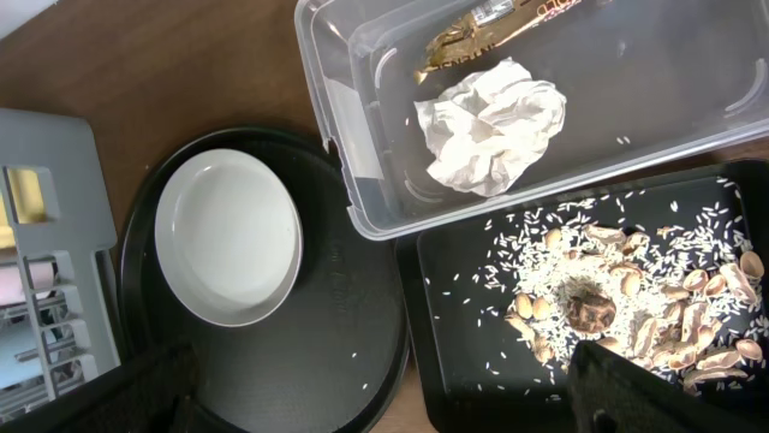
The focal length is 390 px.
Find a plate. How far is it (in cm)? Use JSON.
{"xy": [228, 227], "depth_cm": 42.9}
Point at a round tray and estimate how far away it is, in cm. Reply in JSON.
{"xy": [303, 371], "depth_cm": 41.0}
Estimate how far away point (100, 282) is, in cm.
45.6
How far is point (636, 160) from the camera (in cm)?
22.0
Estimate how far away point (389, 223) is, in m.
0.29
